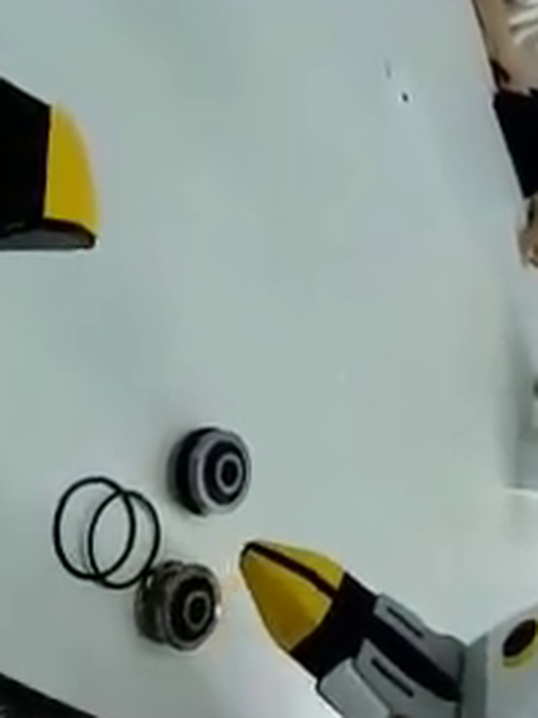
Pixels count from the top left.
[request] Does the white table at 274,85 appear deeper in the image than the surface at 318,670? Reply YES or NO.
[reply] YES.
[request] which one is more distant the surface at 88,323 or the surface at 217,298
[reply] surface at 217,298
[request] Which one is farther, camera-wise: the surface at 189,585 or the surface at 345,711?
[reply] surface at 189,585
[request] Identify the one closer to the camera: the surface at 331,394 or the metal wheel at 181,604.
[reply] metal wheel at 181,604
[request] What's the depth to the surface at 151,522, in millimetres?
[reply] 262
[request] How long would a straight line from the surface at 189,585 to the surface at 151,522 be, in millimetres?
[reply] 35
